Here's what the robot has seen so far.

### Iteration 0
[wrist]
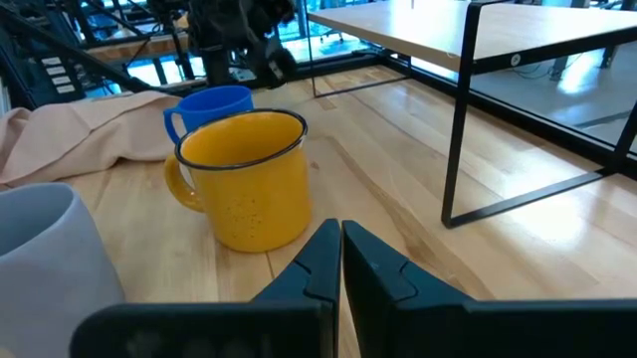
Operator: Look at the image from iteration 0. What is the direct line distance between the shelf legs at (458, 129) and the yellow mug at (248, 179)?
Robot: ~16.4 centimeters

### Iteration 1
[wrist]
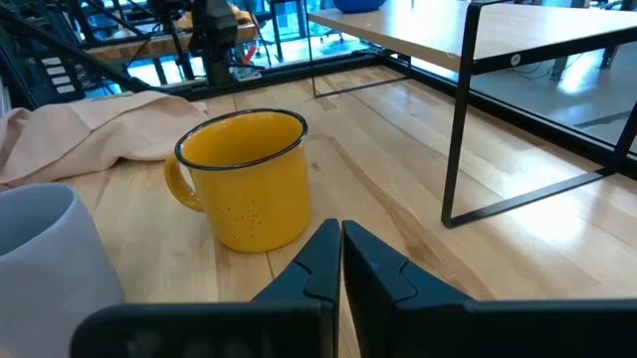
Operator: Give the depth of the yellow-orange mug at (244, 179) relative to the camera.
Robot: ~24.1 centimeters
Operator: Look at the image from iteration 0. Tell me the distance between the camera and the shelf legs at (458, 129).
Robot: ~24.7 centimeters
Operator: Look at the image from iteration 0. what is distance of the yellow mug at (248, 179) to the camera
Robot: ~24.3 centimeters
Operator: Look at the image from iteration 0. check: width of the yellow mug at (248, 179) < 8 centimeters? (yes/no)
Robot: no
